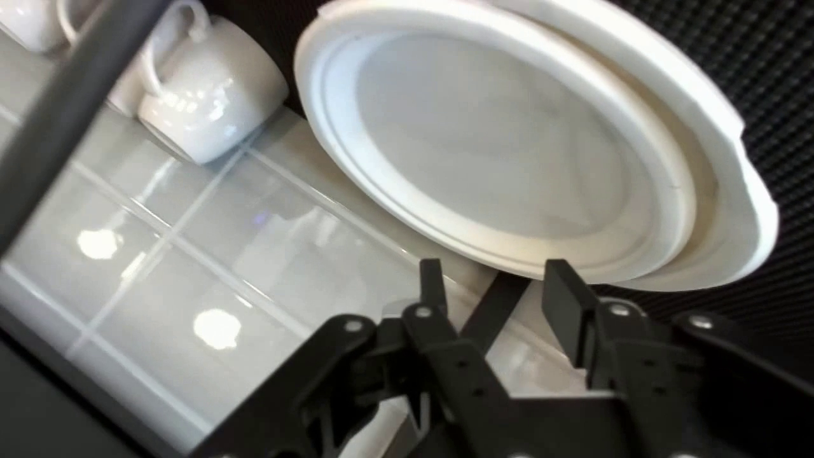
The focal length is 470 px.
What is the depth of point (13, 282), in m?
0.397
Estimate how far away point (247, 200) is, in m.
0.418
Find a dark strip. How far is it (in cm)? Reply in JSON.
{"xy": [493, 311], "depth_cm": 37.9}
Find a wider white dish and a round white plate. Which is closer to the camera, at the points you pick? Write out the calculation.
Wider white dish: at (741, 207), depth ≈ 17.4 cm
Round white plate: at (496, 140), depth ≈ 25.8 cm
Depths: 17.4 < 25.8
Closer: wider white dish
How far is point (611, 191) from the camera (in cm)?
23.4
